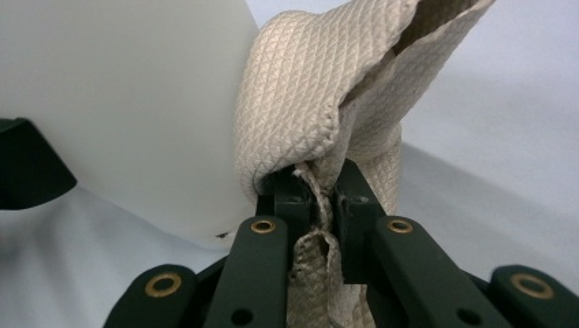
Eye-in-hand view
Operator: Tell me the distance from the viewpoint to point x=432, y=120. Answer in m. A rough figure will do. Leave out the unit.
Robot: 0.14
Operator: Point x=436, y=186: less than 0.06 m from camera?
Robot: No.
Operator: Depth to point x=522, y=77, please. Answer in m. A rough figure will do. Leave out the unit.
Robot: 0.13
